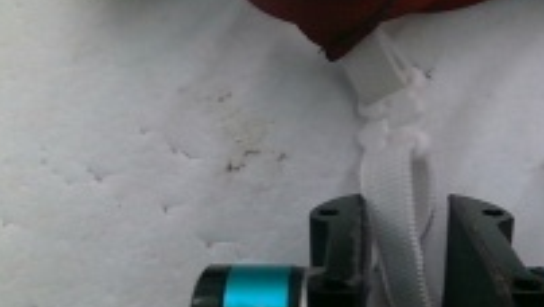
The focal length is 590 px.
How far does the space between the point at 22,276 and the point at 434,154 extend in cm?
8.4

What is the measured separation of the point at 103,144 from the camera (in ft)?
0.401

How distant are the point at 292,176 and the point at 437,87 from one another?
0.109ft

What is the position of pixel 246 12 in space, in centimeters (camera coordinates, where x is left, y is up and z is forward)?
(0.5, 2.8, 12.3)

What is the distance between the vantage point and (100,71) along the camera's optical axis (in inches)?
4.94

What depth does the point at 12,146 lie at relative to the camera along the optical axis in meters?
0.125

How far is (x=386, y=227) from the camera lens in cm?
8.9

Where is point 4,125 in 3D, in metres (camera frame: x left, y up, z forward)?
(0.053, 0.005, 0.126)

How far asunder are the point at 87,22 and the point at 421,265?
85mm

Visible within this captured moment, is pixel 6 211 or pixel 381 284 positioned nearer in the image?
pixel 381 284

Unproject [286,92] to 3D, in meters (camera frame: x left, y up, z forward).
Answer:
(-0.003, 0.012, 0.118)

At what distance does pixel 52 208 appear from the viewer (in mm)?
121

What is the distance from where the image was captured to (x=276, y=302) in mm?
76

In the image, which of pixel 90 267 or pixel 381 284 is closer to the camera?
pixel 381 284

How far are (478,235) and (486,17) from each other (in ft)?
0.176

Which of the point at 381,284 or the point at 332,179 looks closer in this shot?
the point at 381,284

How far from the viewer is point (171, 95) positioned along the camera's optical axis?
122 millimetres

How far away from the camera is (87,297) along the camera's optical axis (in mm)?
117

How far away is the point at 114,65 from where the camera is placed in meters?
0.125

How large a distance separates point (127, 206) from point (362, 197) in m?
0.050

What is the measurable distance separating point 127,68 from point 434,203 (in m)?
0.067
